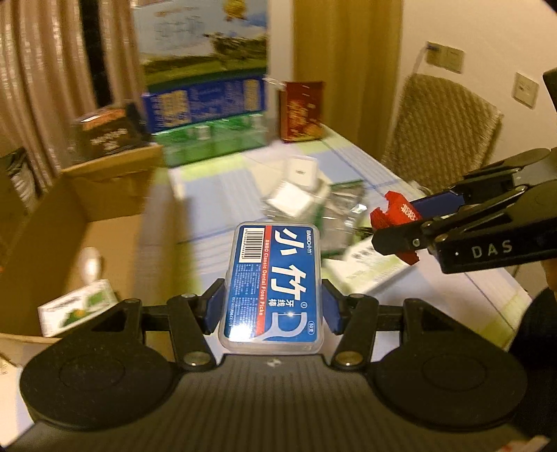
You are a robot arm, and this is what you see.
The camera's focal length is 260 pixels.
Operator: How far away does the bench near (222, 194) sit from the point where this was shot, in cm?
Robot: Approx. 50.0 centimetres
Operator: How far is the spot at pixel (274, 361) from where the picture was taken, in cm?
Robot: Approx. 6.0 centimetres
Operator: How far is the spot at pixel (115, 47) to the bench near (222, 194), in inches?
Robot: Approx. 51.2 inches
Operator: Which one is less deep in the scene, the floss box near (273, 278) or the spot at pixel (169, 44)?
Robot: The floss box near (273, 278)
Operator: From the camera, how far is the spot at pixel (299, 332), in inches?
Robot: Approx. 4.7 inches
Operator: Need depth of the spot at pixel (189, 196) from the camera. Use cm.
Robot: Approx. 49.8 centimetres
